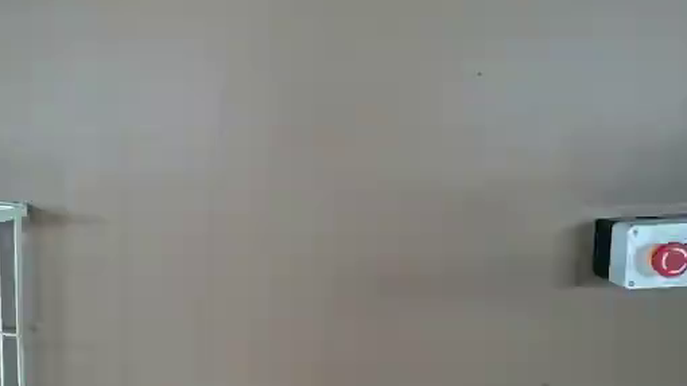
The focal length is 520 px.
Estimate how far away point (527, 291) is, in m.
0.641
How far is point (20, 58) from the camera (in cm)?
58.2
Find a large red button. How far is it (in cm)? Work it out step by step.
Position in the image: (670, 260)
Edge pixels: (670, 242), (670, 276)
Apparent span = 276 - 242 = 34 px
Actual span: about 3.6 cm
Distance = focal length * actual span / apparent span = 520 * 3.6 / 34 = 55.1 cm
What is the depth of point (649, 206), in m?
0.619
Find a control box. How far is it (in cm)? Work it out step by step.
Position in the image: (645, 250)
Edge pixels: (656, 217), (659, 287)
Apparent span = sqrt((659 - 656)^2 + (287 - 217)^2) = 70 px
Actual span: about 7.7 cm
Distance = focal length * actual span / apparent span = 520 * 7.7 / 70 = 57.2 cm
